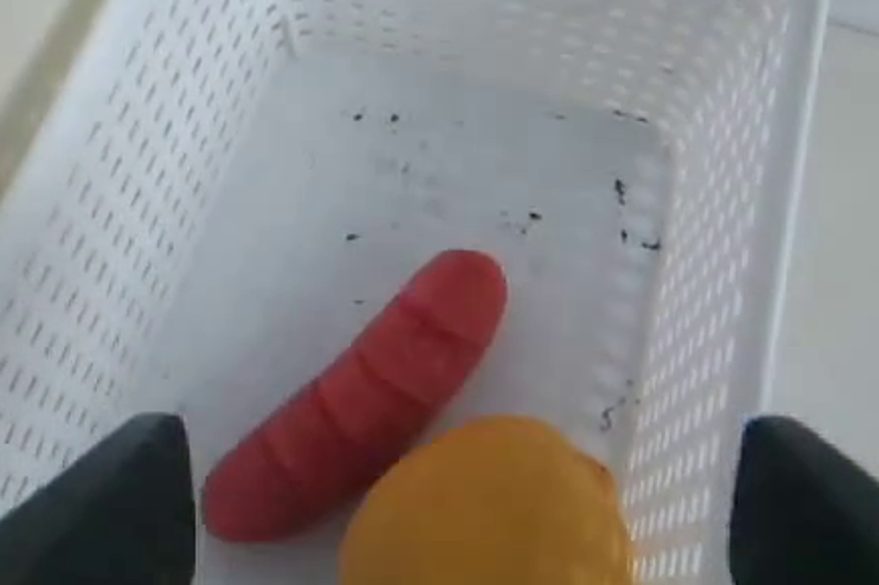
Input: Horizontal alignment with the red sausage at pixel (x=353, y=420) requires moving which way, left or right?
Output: left
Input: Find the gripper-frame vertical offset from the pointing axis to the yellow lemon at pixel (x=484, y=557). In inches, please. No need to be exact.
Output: 2 inches down
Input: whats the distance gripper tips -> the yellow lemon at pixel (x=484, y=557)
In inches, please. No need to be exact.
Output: 3 inches
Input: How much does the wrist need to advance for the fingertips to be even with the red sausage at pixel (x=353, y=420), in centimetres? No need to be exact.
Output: 10 centimetres
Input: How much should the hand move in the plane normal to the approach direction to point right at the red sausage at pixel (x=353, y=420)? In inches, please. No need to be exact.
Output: 1 inch left, 2 inches down
